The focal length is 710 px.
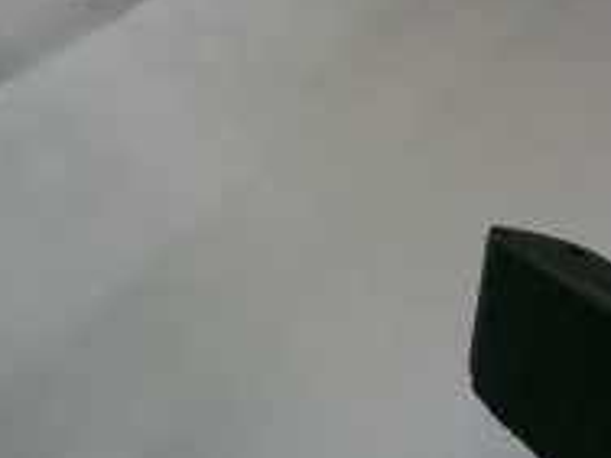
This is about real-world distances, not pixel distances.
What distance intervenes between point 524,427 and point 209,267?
0.13m

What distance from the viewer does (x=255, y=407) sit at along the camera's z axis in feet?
0.65

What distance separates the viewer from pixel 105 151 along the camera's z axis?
224 mm

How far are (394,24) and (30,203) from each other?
0.515 feet

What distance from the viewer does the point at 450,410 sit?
0.695 ft

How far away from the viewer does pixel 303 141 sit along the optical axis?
0.806ft

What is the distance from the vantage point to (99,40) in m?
0.24

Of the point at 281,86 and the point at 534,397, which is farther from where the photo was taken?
the point at 281,86

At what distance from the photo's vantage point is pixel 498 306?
0.10 metres

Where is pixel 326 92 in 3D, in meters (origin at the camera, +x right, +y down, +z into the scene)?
(0.006, -0.049, 0.259)

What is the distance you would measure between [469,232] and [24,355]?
5.73 inches

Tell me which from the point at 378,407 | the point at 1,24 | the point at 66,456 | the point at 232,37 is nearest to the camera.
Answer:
the point at 66,456

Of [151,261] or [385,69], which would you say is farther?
[385,69]

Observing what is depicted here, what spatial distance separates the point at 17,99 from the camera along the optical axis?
0.23 metres

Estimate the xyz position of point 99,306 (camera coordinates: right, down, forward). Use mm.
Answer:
(-60, 23, 198)

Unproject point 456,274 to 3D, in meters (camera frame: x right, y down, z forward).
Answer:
(0.045, 0.014, 0.235)

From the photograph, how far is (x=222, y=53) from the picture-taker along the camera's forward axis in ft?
0.84

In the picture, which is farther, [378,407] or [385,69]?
[385,69]

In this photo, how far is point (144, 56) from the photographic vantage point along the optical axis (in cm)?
24.7

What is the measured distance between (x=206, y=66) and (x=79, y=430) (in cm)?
13.5

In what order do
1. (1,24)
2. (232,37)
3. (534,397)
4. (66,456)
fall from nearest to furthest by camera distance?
1. (534,397)
2. (66,456)
3. (1,24)
4. (232,37)

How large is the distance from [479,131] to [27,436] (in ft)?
0.60

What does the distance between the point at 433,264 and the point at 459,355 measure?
3.0 centimetres
